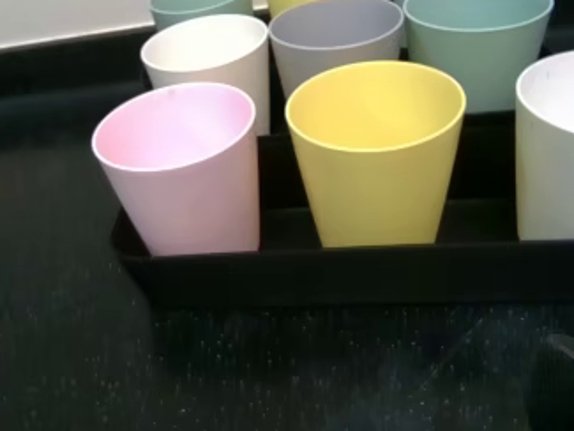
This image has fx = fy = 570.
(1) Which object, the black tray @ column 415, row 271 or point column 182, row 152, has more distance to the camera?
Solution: Point column 182, row 152 sits farther back.
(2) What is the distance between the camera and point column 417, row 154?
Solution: About 23.4cm from the camera.
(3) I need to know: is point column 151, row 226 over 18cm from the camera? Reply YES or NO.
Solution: YES.
